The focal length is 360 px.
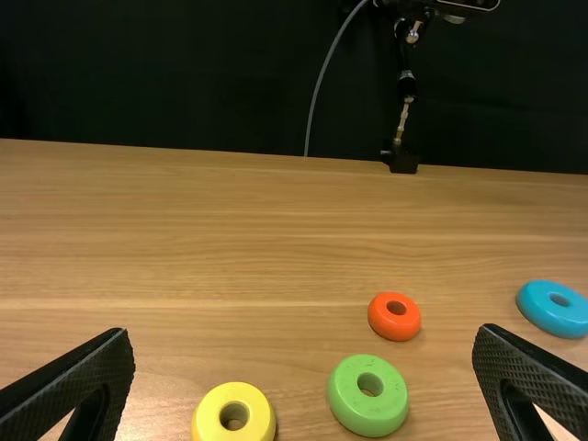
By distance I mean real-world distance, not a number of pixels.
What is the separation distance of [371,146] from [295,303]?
1.574 ft

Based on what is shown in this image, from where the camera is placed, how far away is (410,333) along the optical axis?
283mm

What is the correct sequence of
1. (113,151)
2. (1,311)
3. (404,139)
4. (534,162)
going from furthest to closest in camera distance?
(534,162) > (404,139) > (113,151) > (1,311)

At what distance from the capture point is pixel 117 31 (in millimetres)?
547

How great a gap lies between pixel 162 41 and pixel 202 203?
11.87 inches

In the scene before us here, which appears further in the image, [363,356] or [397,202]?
[397,202]

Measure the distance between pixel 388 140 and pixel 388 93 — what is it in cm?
9.8

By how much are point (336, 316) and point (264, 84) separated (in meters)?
0.450

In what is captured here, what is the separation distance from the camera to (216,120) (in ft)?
2.086

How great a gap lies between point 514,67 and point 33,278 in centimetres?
81.8

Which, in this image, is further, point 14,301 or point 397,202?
point 397,202

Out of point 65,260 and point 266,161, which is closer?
point 65,260

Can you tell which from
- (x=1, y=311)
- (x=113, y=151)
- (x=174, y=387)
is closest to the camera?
(x=174, y=387)

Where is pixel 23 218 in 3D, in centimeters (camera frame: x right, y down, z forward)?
(-29.0, -0.1, 37.7)

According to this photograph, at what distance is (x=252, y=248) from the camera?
0.377 meters

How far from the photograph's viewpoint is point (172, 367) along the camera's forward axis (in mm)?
247

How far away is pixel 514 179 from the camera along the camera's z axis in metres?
0.642

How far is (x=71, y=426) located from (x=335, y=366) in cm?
22.6

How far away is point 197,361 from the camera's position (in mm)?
253

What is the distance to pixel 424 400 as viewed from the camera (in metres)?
0.247

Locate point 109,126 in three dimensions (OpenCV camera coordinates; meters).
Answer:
(-0.323, -0.160, 0.615)

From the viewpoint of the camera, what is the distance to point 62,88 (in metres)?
0.577

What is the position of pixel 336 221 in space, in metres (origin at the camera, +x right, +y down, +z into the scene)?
(0.049, 0.004, 0.444)
